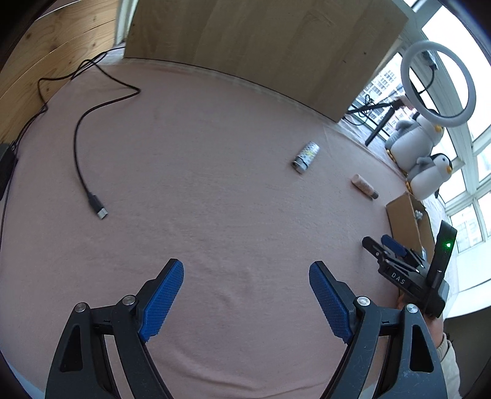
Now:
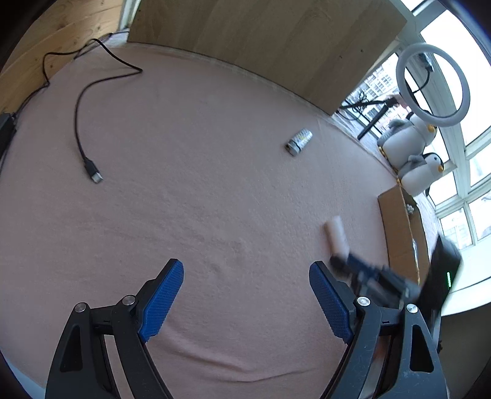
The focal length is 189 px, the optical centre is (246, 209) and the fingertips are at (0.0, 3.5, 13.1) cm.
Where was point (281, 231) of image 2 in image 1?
[289, 257]
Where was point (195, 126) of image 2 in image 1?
[197, 149]
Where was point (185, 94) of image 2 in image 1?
[186, 113]
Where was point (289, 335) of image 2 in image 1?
[299, 354]
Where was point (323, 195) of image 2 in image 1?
[332, 213]
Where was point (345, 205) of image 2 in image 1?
[353, 220]
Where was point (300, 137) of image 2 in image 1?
[307, 152]
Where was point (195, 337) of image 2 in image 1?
[207, 362]
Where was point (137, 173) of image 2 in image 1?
[142, 207]
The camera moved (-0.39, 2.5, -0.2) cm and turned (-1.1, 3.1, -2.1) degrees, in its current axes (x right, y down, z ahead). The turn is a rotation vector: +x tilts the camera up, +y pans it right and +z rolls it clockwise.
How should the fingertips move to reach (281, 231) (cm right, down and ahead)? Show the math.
Match in image 1: (289, 257)
Lens distortion: small
Corrected for the turn = (289, 257) rotated by (1.1, -3.1, 2.1) degrees = (277, 254)
Parallax in y = 254 - 231 = 23 px
Pixels from centre = 254 - 209 = 45 px
Depth = (focal length × move down - pixels from centre × move ahead) / parallax = (189 × 2.5 - 45 × (-0.2)) / 23 = (472.5 - (-9)) / 23 = 481.5 / 23 = 20.9 cm
Right of the camera = (x - centre x) × depth / focal length = (281 - 246) × 20.9 / 189 = 3.9 cm
Down from the camera = (y - centre y) × depth / focal length = (231 - 209) × 20.9 / 189 = 2.4 cm
From the fingertips = (right, down, depth) - fingertips = (3.9, 2.4, 20.9) - (0.0, 3.5, 13.1) = (3.9, -1.1, 7.8) cm
Between the fingers? no
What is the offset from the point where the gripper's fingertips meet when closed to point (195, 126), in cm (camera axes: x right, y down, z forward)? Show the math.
Match in image 1: (197, 149)
Lens distortion: too large to triangulate
Estimated depth ≈ 20.7 cm
Right of the camera ≈ -6.2 cm
Down from the camera ≈ -10.0 cm
From the fingertips = (right, down, depth) - fingertips = (-6.2, -10.0, 20.7) - (0.0, 3.5, 13.1) = (-6.2, -13.5, 7.6) cm
Between the fingers? no
